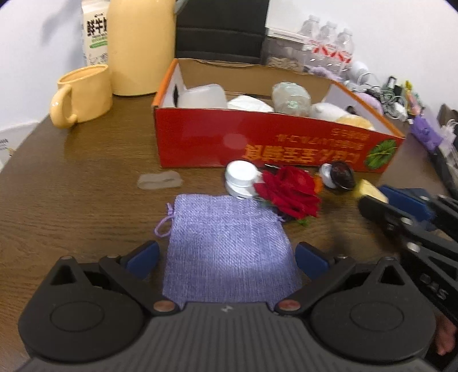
If the yellow mug located at (82, 98) is the reference, is the lilac cloth pouch located at (229, 251) closer to the camera or farther away?
closer
Is the red rose located at (290, 189) at a smaller or larger distance from the camera than the yellow mug located at (82, 98)? Say closer or farther.
closer
To be placed on the yellow mug located at (82, 98), does the lilac cloth pouch located at (229, 251) have to go down or up in the frame?
up
Answer up or down. In the frame, which way is the red rose located at (290, 189) from the yellow mug located at (82, 98)?
down
Is the red rose located at (290, 189) less than 24 mm wide from edge to edge? True or false?
false
In this image, would the red rose located at (290, 189) be right or left of the red cardboard box located at (193, 137)?
right
